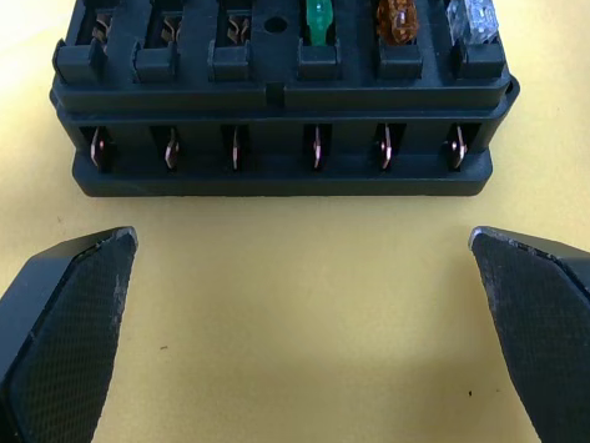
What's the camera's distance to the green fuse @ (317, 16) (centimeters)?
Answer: 9.4
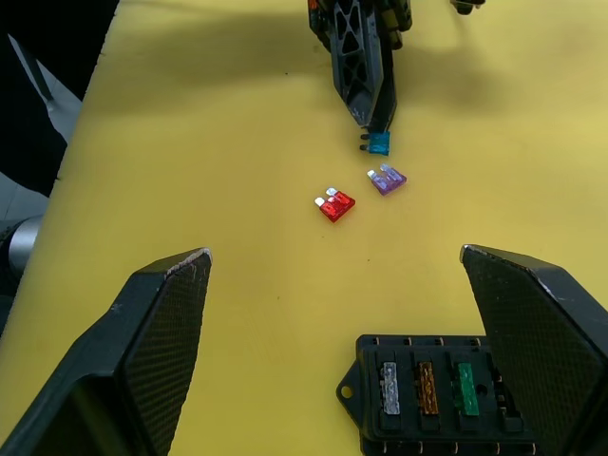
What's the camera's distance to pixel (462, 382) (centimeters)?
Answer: 15.3
